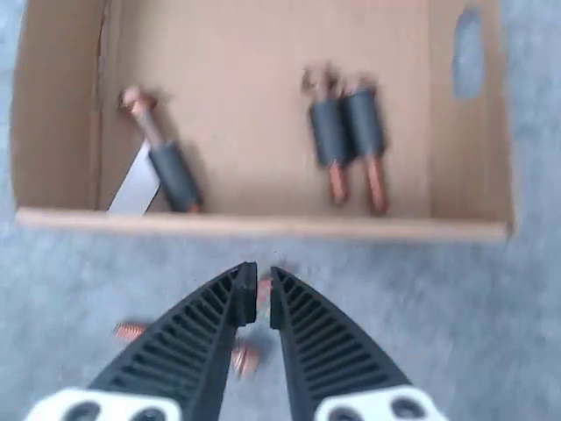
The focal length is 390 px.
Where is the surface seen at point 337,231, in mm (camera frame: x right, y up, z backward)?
(18, -8, -149)

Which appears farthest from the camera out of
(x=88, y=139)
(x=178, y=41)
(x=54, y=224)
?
(x=178, y=41)

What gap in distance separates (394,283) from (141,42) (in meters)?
0.194

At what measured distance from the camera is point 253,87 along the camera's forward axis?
8.80 inches

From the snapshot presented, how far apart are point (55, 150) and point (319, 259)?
0.137 m

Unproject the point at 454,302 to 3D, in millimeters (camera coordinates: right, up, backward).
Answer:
(90, -50, -216)

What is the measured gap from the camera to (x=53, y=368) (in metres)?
0.204

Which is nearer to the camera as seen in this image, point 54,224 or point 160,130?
point 54,224

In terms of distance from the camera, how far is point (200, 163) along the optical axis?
21.6 centimetres

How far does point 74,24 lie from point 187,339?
16.9 cm

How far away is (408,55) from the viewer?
231mm

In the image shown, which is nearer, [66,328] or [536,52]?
[66,328]

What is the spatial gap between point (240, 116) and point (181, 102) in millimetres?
34

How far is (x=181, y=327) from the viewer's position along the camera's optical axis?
0.098 metres

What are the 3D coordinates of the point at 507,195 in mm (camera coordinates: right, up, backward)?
(87, 6, -157)

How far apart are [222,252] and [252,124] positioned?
7.2cm

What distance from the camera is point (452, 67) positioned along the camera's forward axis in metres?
0.210

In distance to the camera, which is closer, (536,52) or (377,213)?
(377,213)

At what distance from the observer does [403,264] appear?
21.7 centimetres

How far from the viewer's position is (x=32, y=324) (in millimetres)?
205

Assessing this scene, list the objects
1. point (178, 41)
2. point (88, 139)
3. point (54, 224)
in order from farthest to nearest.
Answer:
1. point (178, 41)
2. point (88, 139)
3. point (54, 224)

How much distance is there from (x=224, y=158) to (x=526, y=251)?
17.5 cm

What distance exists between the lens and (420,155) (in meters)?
0.223
